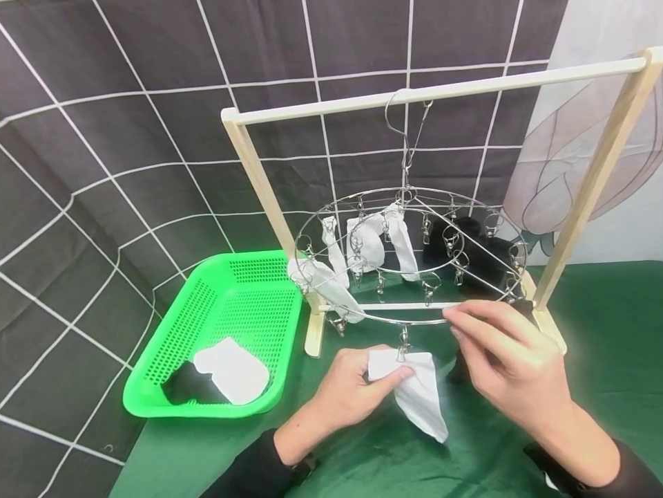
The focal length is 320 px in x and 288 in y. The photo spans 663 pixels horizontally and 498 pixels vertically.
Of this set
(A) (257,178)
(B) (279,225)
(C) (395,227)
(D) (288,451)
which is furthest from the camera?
(C) (395,227)

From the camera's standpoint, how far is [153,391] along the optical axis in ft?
1.763

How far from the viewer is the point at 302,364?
0.584m

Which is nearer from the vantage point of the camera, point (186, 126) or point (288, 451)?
point (288, 451)

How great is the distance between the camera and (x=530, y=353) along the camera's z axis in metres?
0.272

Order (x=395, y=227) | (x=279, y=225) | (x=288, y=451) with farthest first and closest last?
1. (x=395, y=227)
2. (x=279, y=225)
3. (x=288, y=451)

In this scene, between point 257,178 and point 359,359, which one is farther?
point 257,178

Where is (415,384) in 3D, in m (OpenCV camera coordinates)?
(0.101, 0.181, 0.385)

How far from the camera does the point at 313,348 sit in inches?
23.71

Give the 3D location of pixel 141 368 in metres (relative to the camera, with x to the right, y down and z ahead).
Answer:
(-0.311, 0.218, 0.543)

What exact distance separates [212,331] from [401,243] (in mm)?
435

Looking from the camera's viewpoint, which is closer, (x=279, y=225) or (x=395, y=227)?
(x=279, y=225)

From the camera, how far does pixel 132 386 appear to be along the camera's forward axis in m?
0.515

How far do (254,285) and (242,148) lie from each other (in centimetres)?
45.6

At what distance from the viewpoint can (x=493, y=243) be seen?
52.5cm

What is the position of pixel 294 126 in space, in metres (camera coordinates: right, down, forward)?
(-0.056, -0.210, 0.503)

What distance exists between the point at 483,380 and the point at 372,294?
0.410 metres

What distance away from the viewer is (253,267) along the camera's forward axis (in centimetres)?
77.3

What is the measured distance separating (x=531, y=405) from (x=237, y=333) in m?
0.573

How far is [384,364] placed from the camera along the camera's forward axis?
0.376 meters

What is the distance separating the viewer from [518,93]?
1.418 feet

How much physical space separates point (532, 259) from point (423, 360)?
424 mm

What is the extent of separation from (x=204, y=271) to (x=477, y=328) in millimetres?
582
